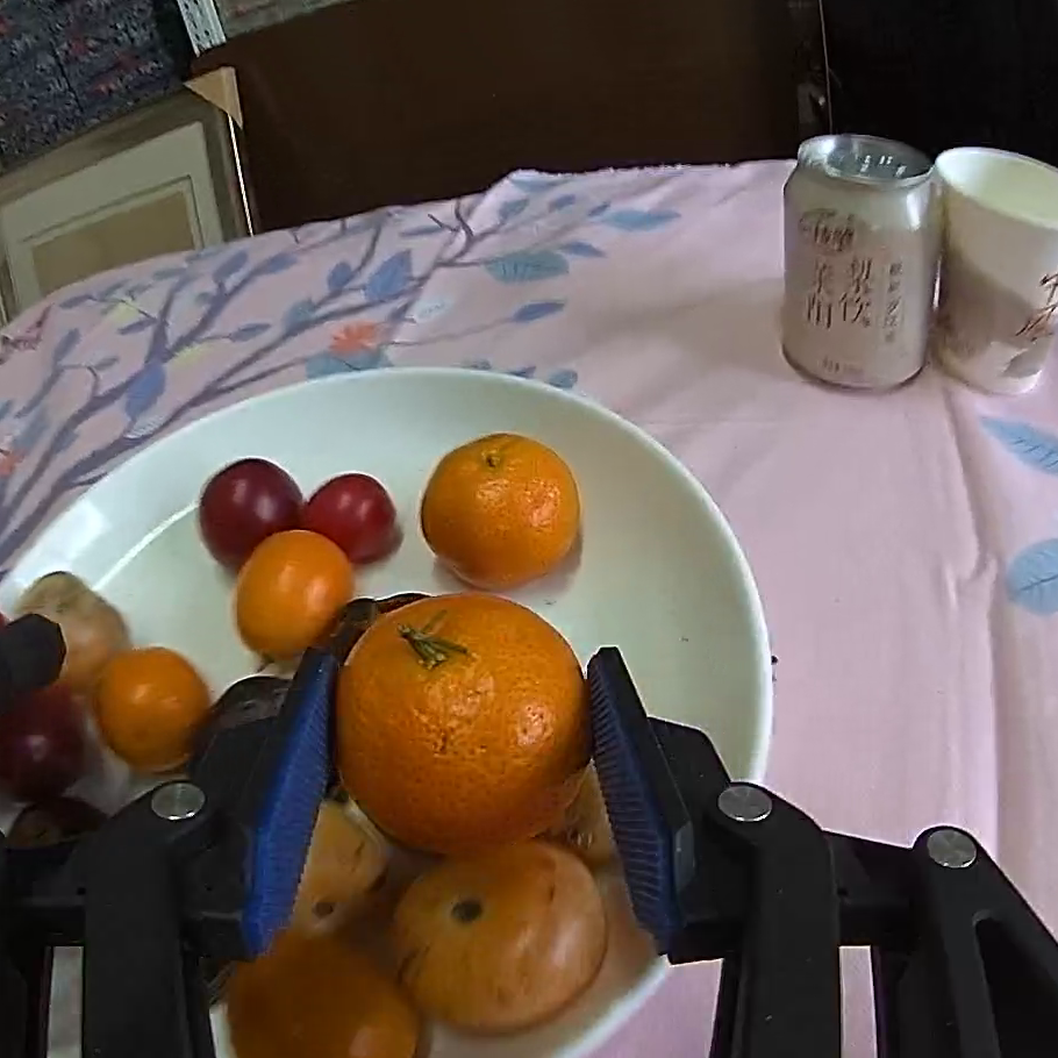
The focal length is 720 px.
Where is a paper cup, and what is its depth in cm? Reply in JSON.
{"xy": [1019, 220], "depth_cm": 17.9}
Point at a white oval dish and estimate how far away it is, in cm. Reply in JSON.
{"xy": [657, 583], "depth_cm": 19.6}
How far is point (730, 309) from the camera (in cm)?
31.4
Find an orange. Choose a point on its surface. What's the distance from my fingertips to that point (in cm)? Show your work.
Where the fingertips would meet: pixel (470, 685), depth: about 12.9 cm
Orange: pixel (463, 708), depth: about 10.3 cm
Ahead = object depth - fingertip depth = 10.3 - 12.9 = -2.6 cm
Right of the fingertips: about -0.1 cm
Down from the fingertips: about -0.4 cm
Distance = sqrt(ahead^2 + right^2 + down^2) = sqrt((-2.6)^2 + (-0.1)^2 + (-0.4)^2) = 2.6 cm
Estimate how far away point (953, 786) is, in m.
0.141
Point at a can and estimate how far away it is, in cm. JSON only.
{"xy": [857, 194], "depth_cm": 20.9}
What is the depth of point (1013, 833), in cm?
12.4
